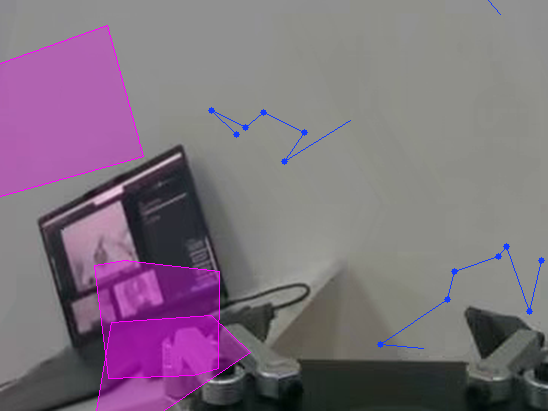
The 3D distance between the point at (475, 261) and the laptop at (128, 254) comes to 22.9 in.
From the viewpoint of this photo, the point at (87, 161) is 38.2 in away.
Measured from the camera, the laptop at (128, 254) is 35.5 in away.
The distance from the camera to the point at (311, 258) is 31.2 in.
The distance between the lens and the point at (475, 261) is 26.5 in.
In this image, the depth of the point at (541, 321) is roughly 25.4 in.
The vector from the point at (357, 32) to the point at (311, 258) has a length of 13.9 in.
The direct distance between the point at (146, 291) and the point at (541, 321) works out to 24.9 in.
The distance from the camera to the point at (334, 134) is 29.1 in.
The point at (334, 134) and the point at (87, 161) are 19.3 in apart.
